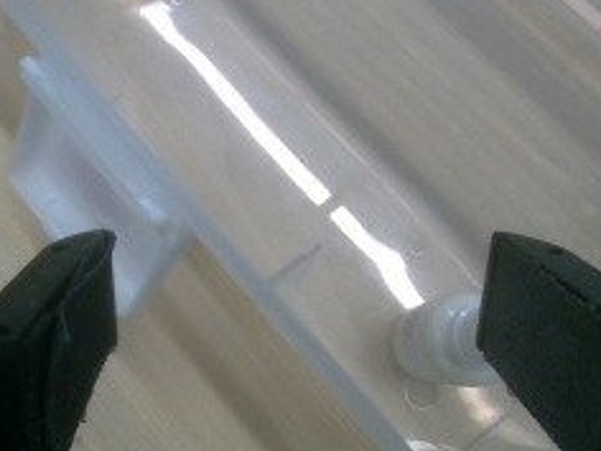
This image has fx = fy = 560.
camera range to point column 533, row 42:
27.3 centimeters.
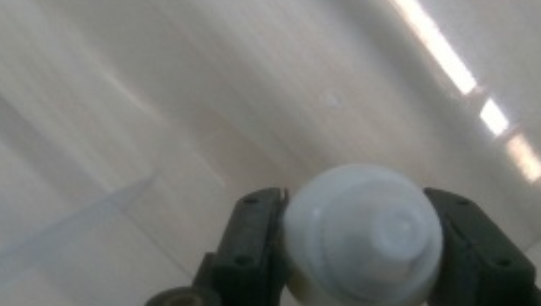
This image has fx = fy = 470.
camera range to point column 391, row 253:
7.5 centimeters.
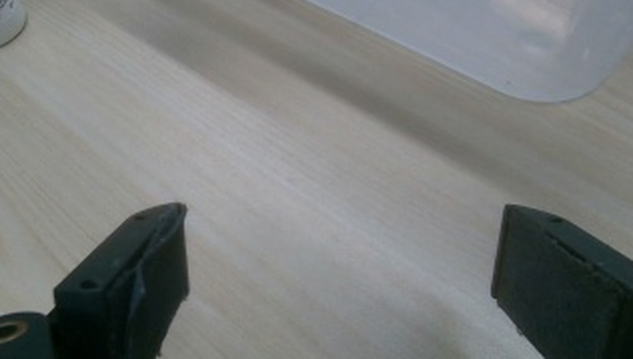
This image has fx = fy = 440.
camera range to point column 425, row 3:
18.6 centimeters.
